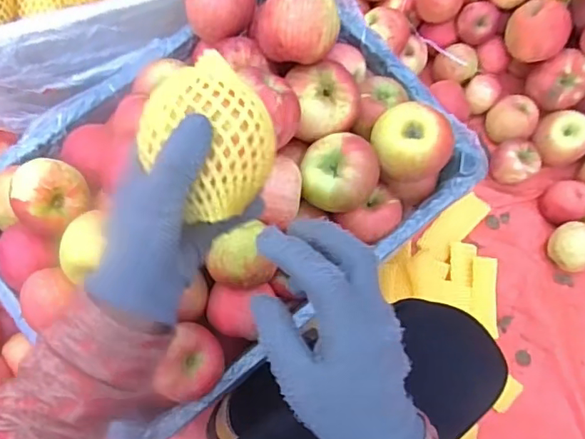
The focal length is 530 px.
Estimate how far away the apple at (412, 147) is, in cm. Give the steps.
Endpoints: (370, 142), (454, 142)
Physical size ≈ 8.7 cm
Size in the image = 454 - 370 = 84 px
Depth = focal length · physical size / size in the image = 530 · 8.7 / 84 = 54.9 cm
